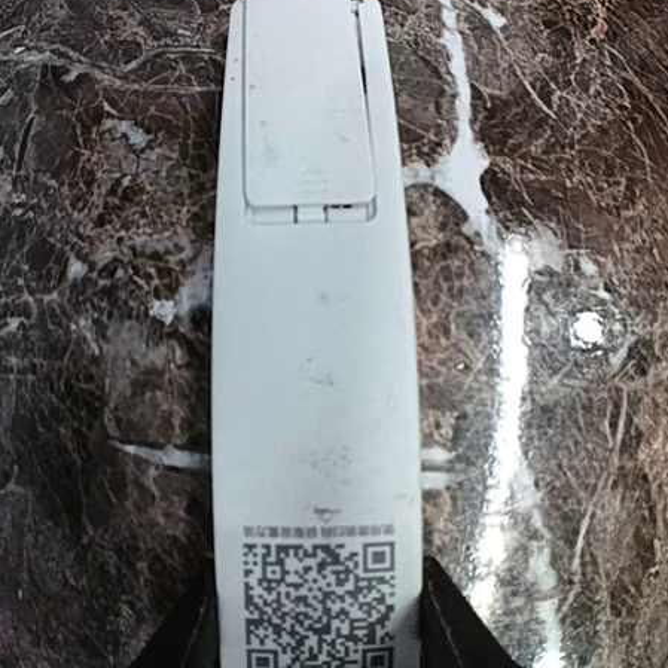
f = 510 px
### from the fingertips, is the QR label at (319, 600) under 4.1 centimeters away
yes

